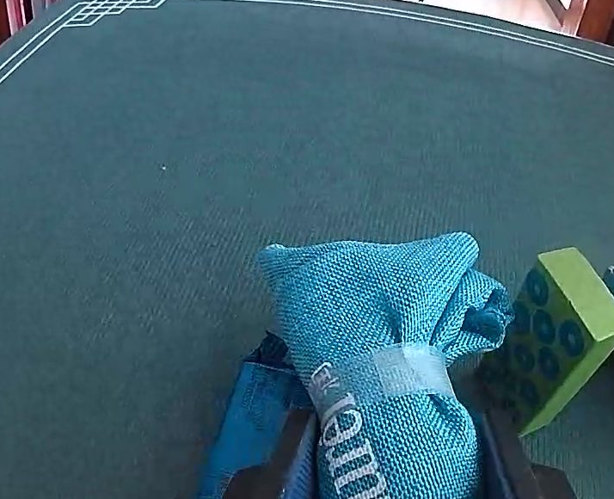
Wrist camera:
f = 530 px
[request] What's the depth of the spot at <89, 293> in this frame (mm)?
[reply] 192 millimetres
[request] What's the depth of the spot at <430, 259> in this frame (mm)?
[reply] 133 millimetres
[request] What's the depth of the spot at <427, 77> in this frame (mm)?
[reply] 308 millimetres
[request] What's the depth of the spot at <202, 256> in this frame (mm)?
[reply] 206 millimetres
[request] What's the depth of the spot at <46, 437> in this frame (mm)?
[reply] 152 millimetres
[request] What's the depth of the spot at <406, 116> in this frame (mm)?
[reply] 277 millimetres
